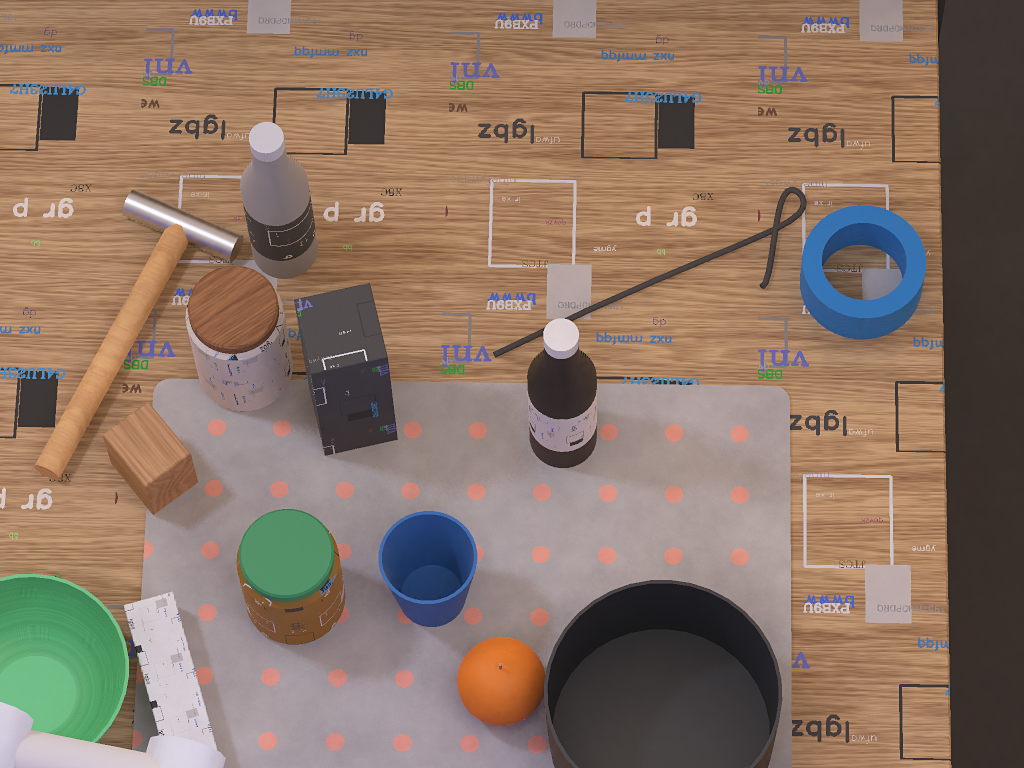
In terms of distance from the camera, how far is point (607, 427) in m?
3.612

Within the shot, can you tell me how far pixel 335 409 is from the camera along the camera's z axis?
3.514 metres

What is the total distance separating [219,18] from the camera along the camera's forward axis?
378.0 cm

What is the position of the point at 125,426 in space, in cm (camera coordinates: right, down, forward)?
(-33.8, 3.7, 354.4)

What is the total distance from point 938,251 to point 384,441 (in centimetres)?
53.3

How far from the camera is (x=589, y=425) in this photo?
139.14 inches

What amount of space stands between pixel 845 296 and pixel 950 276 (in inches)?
30.52

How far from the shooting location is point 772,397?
3620 millimetres

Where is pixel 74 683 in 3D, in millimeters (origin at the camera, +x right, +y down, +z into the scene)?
(-381, 261, 3529)

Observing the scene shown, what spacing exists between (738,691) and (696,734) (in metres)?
0.054

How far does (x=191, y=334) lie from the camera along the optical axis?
351.9 cm

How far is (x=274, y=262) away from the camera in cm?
364.5

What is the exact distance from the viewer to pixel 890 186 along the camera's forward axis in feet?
12.142

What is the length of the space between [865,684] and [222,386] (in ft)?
2.038
